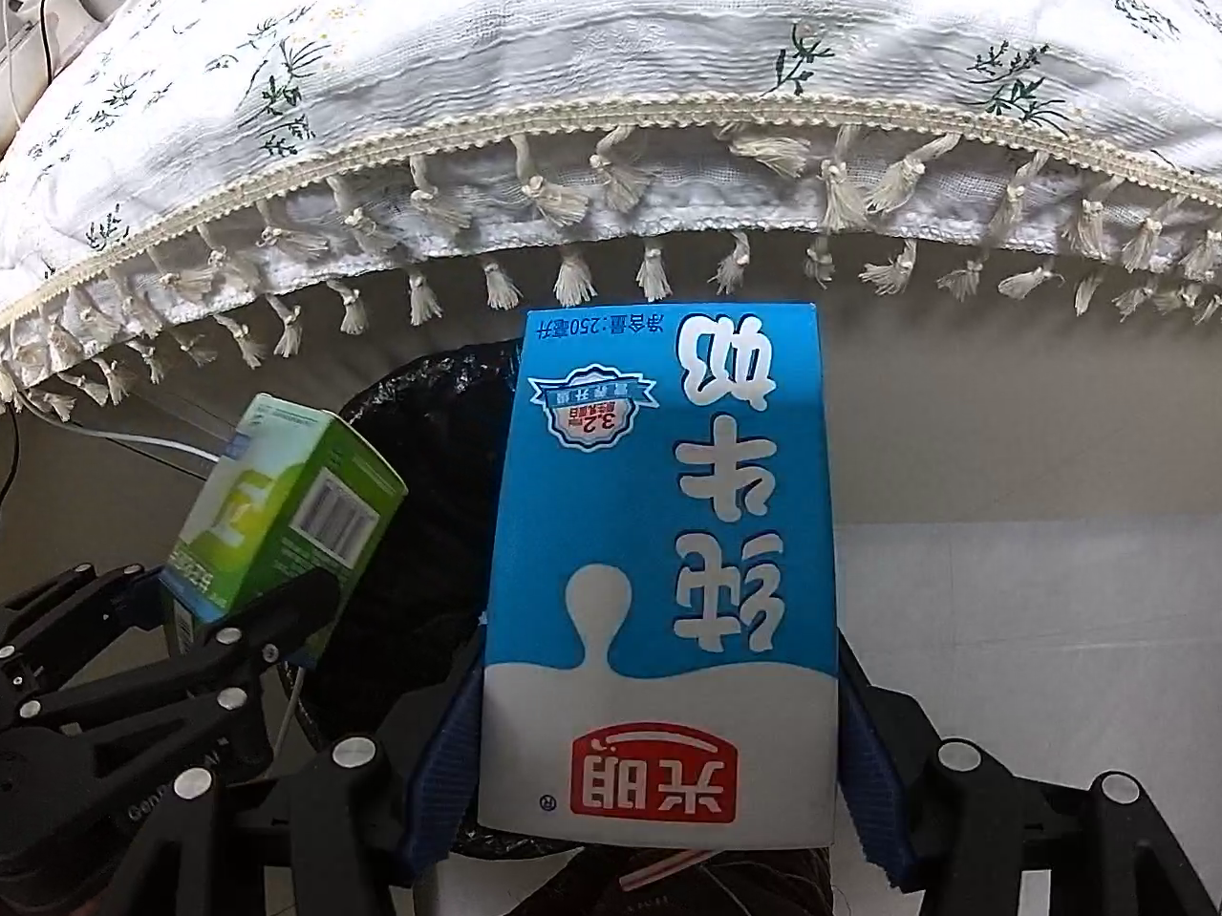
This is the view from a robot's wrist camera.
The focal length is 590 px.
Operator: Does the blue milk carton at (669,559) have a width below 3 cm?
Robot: nope
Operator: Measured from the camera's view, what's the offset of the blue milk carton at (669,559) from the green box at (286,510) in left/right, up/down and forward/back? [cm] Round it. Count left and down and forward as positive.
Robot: -11, +1, -4
